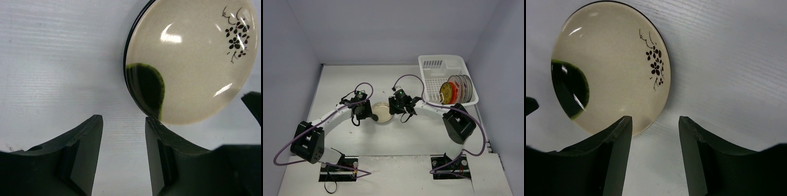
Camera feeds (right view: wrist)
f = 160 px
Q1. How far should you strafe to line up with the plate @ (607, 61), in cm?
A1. Should be 5.8 centimeters to the left.

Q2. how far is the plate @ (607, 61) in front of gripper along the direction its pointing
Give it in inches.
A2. Estimated 3.1 inches.

